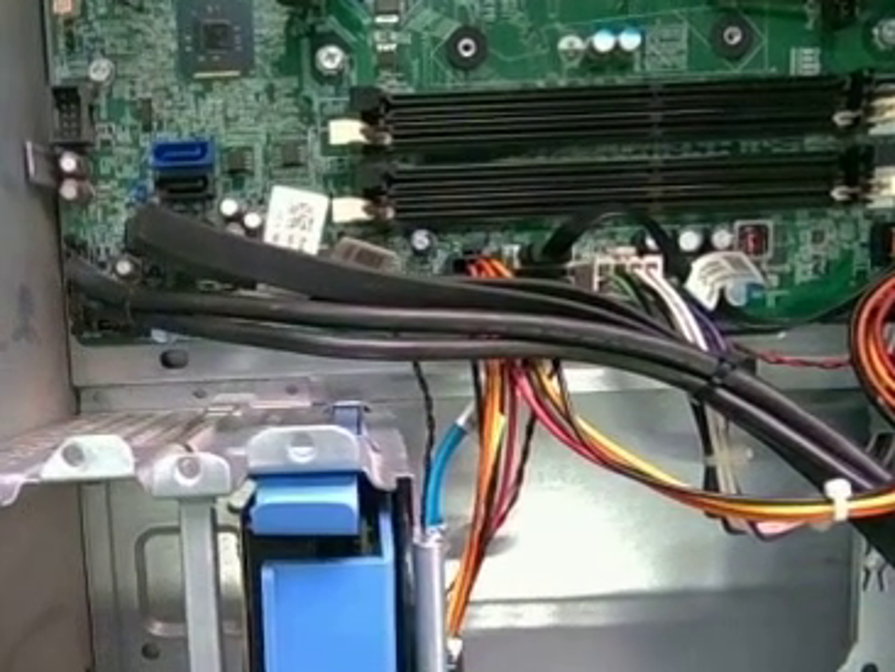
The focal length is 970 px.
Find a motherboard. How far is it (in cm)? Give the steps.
Position in the image: (492, 52)
Endpoints: (55, 95), (886, 95)
Size in pixels = 886 - 55 = 831 px
Physical size ≈ 23.0 cm
Depth = focal length × physical size / size in pixels = 970 × 23.0 / 831 = 26.8 cm
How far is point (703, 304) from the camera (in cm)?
27.1
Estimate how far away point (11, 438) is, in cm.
24.7
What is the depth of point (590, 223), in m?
0.25
